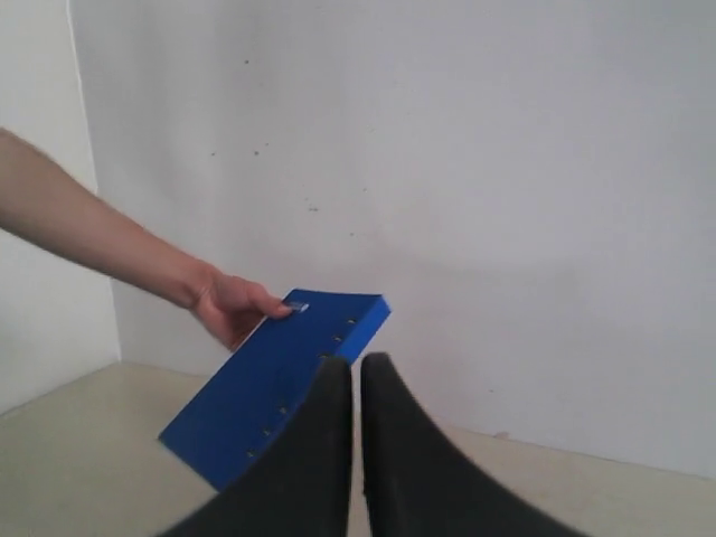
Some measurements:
Need the closer of the spot at pixel (x=636, y=220) and the spot at pixel (x=405, y=468) to the camera.
The spot at pixel (x=405, y=468)

Need the closer of the spot at pixel (x=215, y=48) and the spot at pixel (x=608, y=382) to the camera.
The spot at pixel (x=608, y=382)

Need the closer of the spot at pixel (x=672, y=410) and the spot at pixel (x=322, y=457) to the camera.
The spot at pixel (x=322, y=457)

Work out how far the spot at pixel (x=215, y=48) is from the spot at pixel (x=672, y=410).
~82.7 centimeters

Any idea how far the spot at pixel (x=608, y=382) is from the spot at pixel (x=636, y=220)?
~21.1 centimeters

Can you tell if the spot at pixel (x=574, y=452) is more than 40 centimeters away from the camera? Return a boolean.
True

Between the spot at pixel (x=574, y=452) and the spot at pixel (x=322, y=457), how far is it?
~77.0 centimeters

